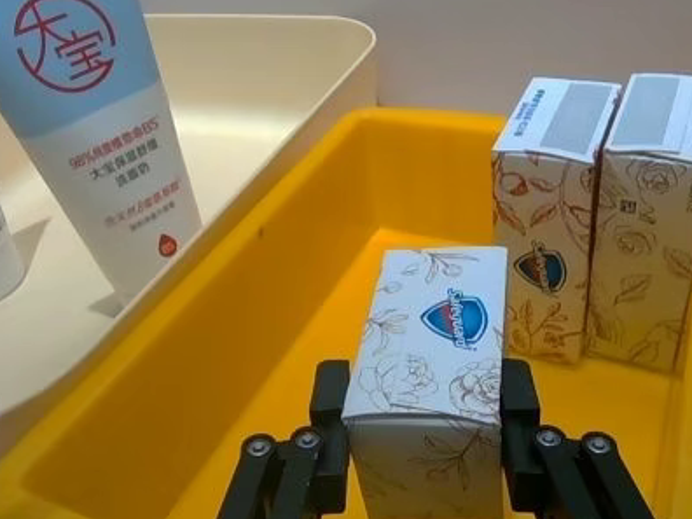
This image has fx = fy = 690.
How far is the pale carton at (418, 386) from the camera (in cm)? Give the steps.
Actual size ≈ 3.4 cm
Edges: (350, 385), (499, 388)
Size in the image = √((499 − 350)² + (388 − 385)²) = 149 px
Distance from the camera = focal length × actual size ÷ size in the image = 690 × 3.4 ÷ 149 = 15.7 cm
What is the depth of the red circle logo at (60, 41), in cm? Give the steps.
Actual size ≈ 3.5 cm
Edges: (20, 41), (114, 41)
Size in the image = 114 − 20 = 94 px
Distance from the camera = focal length × actual size ÷ size in the image = 690 × 3.5 ÷ 94 = 25.7 cm
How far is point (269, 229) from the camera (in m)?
0.277
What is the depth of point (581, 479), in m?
0.142
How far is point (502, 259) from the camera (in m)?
0.182
